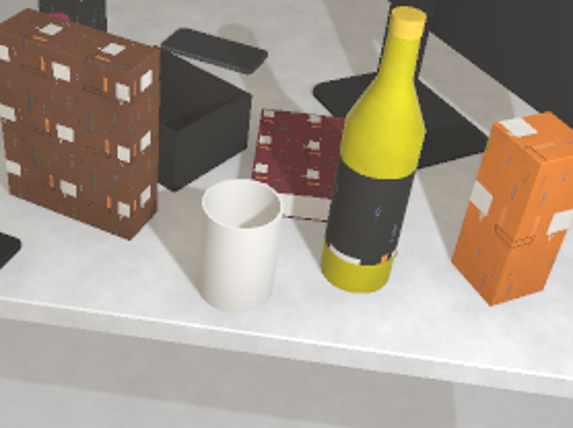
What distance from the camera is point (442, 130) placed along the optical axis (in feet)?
3.646

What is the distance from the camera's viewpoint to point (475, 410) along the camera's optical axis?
1.871 metres

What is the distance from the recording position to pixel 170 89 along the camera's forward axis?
1.081 m

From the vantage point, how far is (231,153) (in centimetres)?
102.4

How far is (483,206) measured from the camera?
84.6 centimetres

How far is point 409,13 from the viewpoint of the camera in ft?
2.321

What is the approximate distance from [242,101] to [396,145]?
11.49 inches

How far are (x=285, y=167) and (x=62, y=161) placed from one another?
25.6cm

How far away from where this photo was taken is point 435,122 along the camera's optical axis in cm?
112.6

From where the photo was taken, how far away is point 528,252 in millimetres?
839

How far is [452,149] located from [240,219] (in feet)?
1.189

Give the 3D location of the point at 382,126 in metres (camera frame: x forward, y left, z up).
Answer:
(0.745, -0.087, 0.079)

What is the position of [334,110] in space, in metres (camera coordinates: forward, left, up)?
(1.123, -0.066, 0.142)

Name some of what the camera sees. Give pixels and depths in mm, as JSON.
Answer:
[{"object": "phone", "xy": [215, 50], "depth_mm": 1222}, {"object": "mug", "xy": [238, 252], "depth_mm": 775}, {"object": "box", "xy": [79, 120], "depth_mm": 818}]

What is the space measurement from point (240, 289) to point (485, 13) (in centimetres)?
42.6
